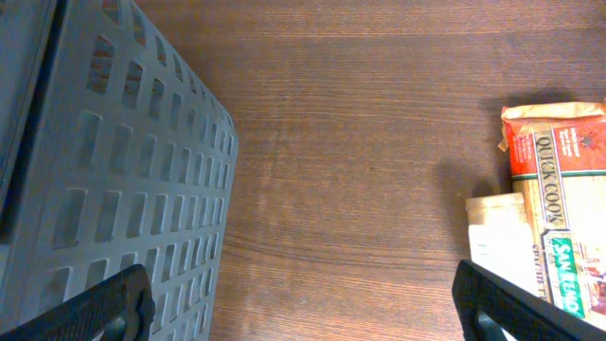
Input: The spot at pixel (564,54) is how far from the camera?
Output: It's about 0.327 metres away.
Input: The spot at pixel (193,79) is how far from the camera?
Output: It's about 0.252 metres away.
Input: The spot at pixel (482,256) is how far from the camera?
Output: It's about 0.284 metres away.
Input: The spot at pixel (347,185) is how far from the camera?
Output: It's about 0.352 metres away.
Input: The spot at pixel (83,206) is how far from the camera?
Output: It's about 0.144 metres away.
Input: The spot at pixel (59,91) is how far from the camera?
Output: It's about 0.125 metres away.
